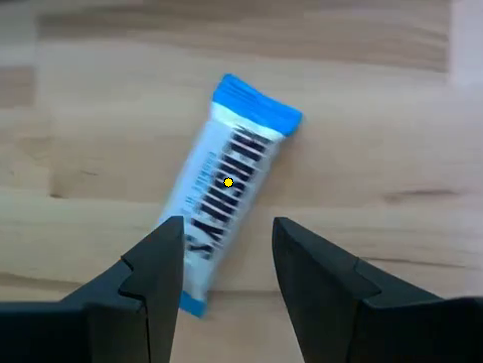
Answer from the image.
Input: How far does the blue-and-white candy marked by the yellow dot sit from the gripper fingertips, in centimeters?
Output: 2
